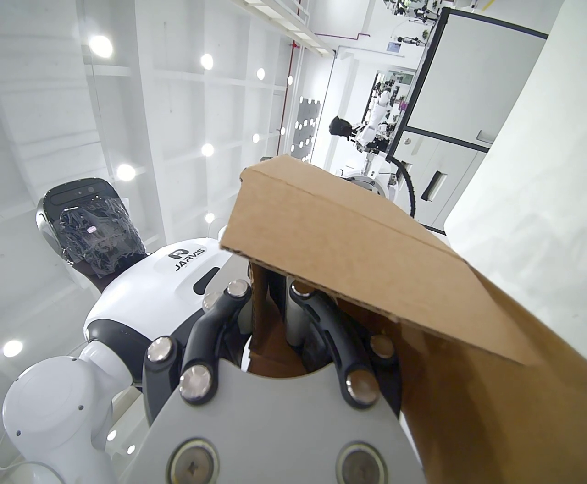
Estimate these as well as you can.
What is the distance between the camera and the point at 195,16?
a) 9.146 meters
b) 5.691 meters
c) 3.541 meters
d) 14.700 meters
c) 3.541 meters
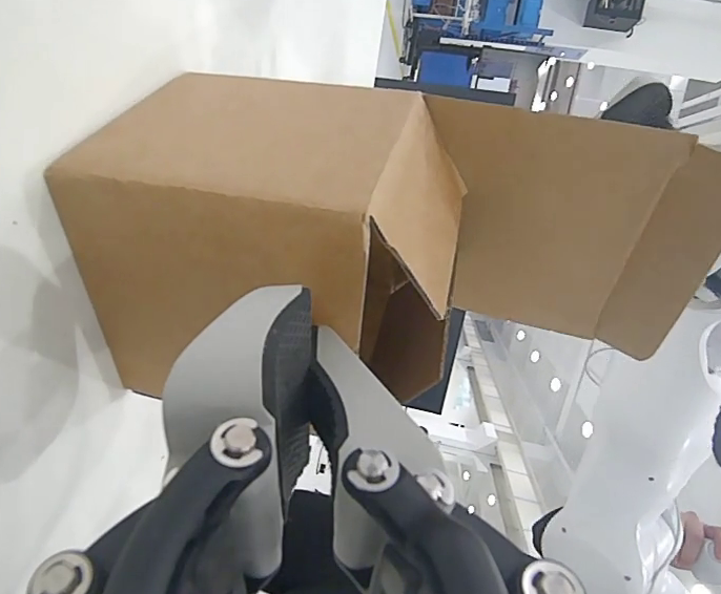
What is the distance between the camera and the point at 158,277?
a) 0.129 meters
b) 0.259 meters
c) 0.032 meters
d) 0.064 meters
a) 0.129 meters
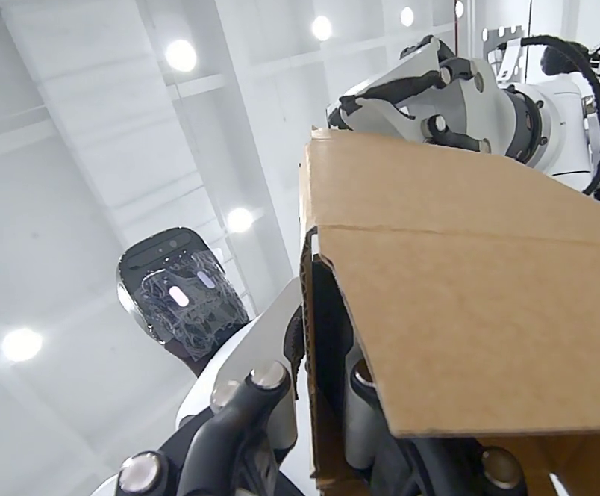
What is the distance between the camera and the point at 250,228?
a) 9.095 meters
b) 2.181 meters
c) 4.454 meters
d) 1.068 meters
c) 4.454 meters
